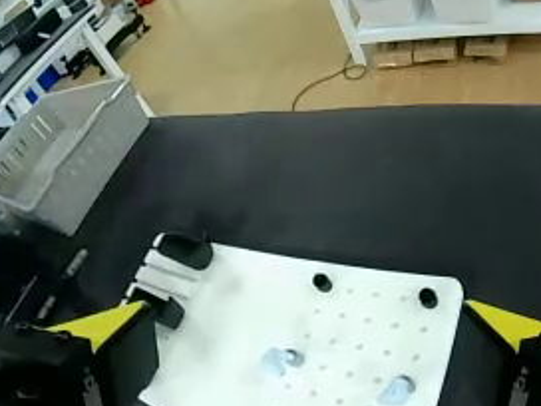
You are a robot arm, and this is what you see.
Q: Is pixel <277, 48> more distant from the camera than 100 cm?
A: Yes
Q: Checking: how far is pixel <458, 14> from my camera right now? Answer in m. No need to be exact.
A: Estimated at 1.35 m.
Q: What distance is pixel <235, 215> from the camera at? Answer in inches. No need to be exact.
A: Approximately 16 in.
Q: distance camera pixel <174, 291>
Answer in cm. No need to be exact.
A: I'd estimate 37 cm.
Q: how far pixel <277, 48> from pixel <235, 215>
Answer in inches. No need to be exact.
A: I get 79 in.
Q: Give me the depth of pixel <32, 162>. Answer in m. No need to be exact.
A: 0.74 m, roughly.
